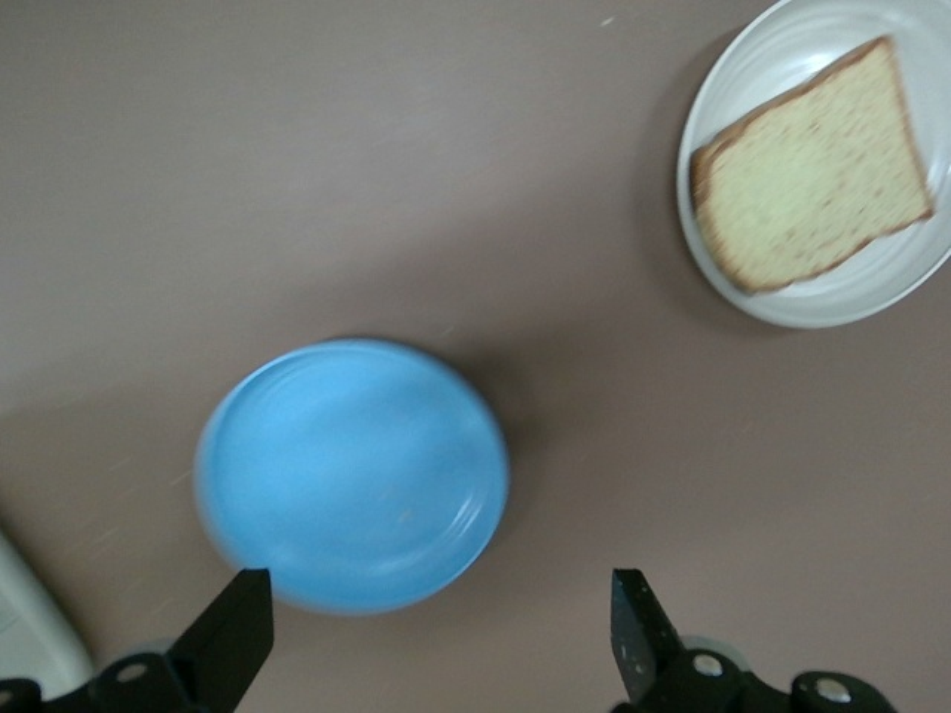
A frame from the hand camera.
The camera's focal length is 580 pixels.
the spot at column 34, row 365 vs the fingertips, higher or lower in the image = Higher
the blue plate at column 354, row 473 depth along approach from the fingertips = 23 cm
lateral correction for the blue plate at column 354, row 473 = Left 8 cm
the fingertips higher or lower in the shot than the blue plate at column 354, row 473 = Lower
